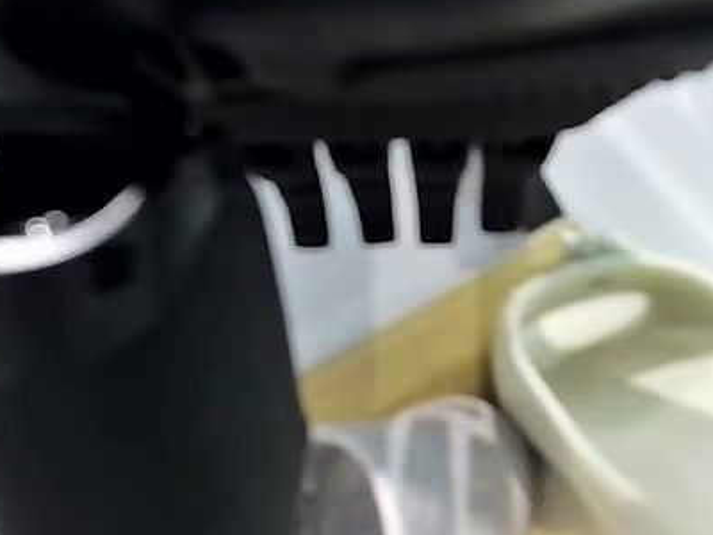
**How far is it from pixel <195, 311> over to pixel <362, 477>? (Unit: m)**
0.116 m.

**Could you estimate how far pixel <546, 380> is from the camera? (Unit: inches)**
9.0 in.

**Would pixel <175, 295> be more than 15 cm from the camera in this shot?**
No.

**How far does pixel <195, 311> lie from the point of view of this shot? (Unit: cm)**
6.8 cm.

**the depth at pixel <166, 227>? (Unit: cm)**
6.4 cm.

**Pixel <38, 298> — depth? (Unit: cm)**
5.9 cm.

